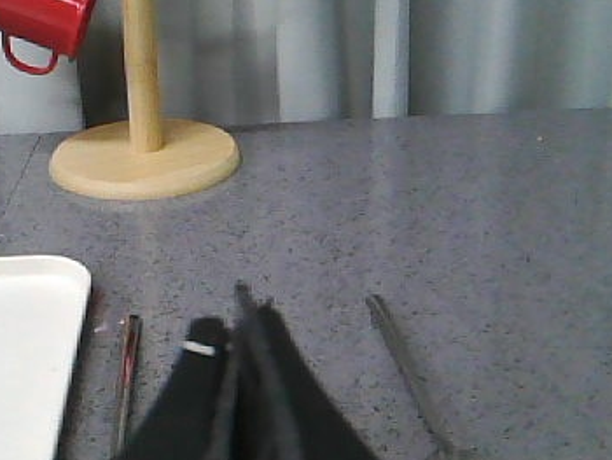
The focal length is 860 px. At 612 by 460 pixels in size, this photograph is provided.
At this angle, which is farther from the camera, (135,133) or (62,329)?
(135,133)

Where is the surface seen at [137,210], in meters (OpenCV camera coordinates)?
(-0.118, -0.013, 0.595)

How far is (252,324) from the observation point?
0.109 m

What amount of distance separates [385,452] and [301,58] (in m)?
0.438

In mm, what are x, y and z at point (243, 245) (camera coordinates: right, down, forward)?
(-40, 10, 551)

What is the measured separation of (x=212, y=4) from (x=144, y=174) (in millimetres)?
197

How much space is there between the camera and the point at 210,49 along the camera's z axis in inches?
29.72

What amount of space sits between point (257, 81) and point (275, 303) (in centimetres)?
33.4

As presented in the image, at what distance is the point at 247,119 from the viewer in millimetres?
781

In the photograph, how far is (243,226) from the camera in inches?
22.61

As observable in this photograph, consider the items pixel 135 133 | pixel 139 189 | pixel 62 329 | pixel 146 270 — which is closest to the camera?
pixel 62 329

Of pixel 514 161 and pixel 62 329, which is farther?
pixel 514 161

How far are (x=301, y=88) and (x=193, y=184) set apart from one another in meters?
0.180

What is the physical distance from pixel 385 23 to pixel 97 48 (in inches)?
9.94

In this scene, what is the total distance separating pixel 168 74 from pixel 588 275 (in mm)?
395

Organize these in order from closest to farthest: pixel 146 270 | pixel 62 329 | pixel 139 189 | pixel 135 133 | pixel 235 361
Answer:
pixel 235 361 < pixel 62 329 < pixel 146 270 < pixel 139 189 < pixel 135 133

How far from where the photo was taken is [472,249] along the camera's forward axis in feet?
1.803

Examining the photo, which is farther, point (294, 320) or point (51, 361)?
point (294, 320)

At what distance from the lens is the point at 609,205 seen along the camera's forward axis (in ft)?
2.002

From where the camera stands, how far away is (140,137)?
65.9cm

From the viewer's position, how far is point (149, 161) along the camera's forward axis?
0.645m

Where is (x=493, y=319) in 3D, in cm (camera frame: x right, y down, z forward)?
(9.9, 4.6, 47.8)

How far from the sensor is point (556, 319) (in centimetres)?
47.9
